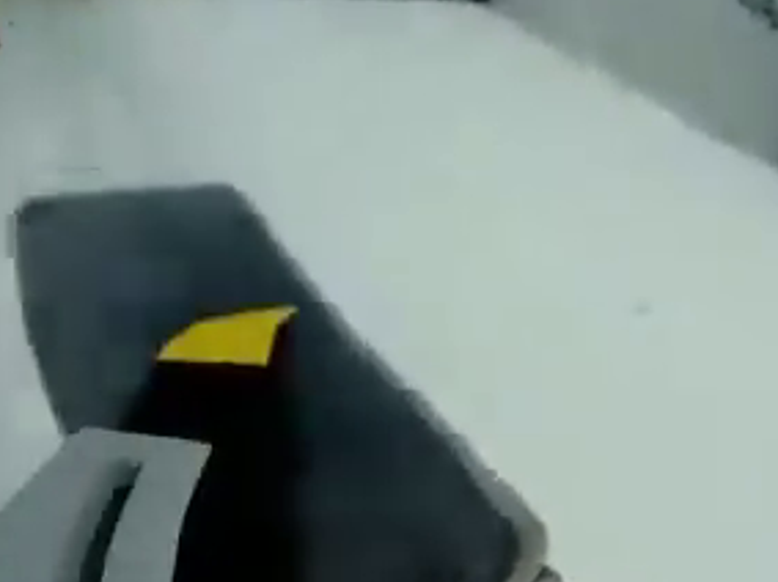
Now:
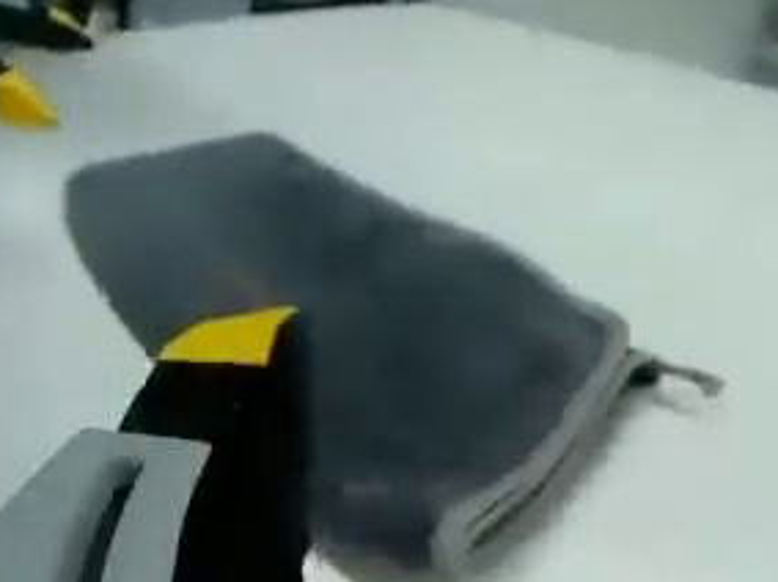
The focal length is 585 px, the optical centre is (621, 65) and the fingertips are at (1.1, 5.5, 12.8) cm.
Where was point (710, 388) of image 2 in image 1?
out of view
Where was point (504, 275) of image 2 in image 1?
[422, 448]
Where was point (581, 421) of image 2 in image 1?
out of view
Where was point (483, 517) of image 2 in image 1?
out of view
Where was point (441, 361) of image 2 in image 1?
[330, 540]
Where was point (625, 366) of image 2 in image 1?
out of view
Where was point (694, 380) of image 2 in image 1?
out of view
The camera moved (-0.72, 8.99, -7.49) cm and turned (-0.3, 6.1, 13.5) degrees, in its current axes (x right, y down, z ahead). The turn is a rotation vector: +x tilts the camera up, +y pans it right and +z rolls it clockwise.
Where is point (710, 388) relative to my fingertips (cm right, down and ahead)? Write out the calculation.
In image 1: out of view, so can't triangulate
Depth by eye ≈ 25.7 cm
Right of the camera ≈ 4.4 cm
Down from the camera ≈ 16.1 cm
Offset = (right, down, depth) - fingertips = (4.4, 16.1, 25.7) - (1.1, 5.5, 12.8) = (3.3, 10.6, 12.9) cm
Between the fingers? no
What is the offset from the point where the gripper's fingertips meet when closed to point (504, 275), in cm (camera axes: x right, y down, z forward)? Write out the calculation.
In image 1: (422, 448)
Lens distortion: too large to triangulate
Depth by eye ≈ 29.1 cm
Right of the camera ≈ -6.2 cm
Down from the camera ≈ 11.2 cm
Offset = (right, down, depth) - fingertips = (-6.2, 11.2, 29.1) - (1.1, 5.5, 12.8) = (-7.3, 5.7, 16.3) cm
Between the fingers? no
